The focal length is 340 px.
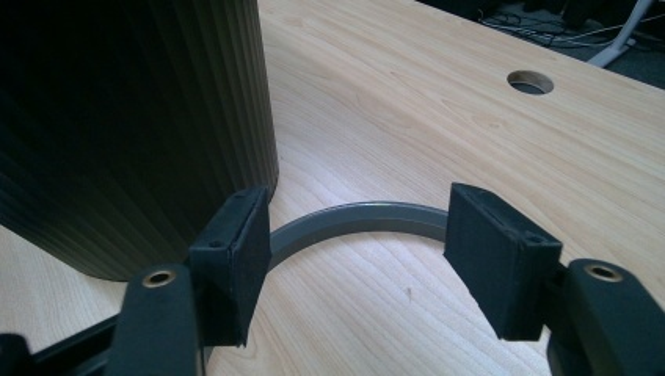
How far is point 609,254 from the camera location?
24.6 centimetres

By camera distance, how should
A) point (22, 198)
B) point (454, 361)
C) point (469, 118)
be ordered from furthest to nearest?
1. point (469, 118)
2. point (454, 361)
3. point (22, 198)

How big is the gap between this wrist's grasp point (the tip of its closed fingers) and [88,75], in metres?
0.112

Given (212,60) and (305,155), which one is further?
(305,155)

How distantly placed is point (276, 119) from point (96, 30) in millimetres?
241

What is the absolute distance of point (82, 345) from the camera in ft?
0.198

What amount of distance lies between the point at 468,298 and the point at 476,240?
6.43 inches

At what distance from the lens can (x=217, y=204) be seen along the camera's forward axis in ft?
0.727

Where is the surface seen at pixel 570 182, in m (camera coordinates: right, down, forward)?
(0.204, -0.005, 0.291)

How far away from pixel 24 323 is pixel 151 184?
0.154m

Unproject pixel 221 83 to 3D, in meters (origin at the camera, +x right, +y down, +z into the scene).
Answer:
(-0.057, -0.054, 0.177)

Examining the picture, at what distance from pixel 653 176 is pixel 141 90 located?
0.388 meters

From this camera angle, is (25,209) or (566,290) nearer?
(566,290)

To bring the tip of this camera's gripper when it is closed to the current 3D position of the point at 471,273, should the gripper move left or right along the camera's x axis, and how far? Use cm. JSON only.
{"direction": "right", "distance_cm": 2.8}

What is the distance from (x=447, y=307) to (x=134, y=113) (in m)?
0.213

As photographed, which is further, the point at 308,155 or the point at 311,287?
the point at 308,155

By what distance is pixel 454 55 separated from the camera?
1.406 feet

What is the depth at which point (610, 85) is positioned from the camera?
378 mm

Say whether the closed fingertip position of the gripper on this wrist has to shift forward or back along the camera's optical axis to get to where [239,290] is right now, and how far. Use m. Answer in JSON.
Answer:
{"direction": "back", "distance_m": 0.041}

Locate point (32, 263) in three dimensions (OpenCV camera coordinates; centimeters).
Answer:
(-22.7, 5.8, 25.6)

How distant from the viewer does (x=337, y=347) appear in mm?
212

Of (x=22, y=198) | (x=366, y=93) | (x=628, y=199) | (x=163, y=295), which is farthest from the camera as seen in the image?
(x=366, y=93)

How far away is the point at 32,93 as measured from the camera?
12.2 centimetres

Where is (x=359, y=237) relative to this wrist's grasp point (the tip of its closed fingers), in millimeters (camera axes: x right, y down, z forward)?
(13, 31, 150)

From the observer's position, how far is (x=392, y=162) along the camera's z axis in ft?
1.026

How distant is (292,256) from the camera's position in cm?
25.4

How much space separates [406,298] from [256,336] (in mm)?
102
